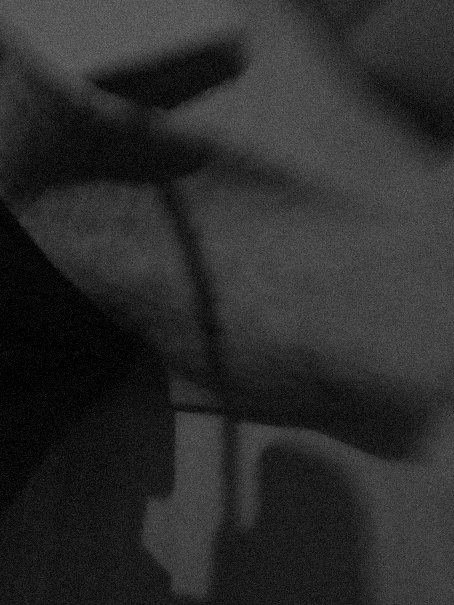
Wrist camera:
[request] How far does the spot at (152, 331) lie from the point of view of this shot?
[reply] Approx. 13.9 centimetres
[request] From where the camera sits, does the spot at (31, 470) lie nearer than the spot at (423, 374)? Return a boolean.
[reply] True
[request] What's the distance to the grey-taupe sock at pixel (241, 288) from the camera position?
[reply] Approx. 14.6 centimetres
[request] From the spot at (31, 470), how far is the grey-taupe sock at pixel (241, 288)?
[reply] Approx. 7.2 centimetres
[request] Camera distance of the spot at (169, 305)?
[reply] Approx. 14.2 centimetres
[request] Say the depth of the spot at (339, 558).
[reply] Approx. 14.5 centimetres
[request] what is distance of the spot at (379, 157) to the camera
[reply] Approx. 16.5 centimetres
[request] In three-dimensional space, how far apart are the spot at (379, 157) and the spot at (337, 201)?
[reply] Approx. 1.8 centimetres
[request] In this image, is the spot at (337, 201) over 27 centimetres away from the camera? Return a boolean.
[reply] False
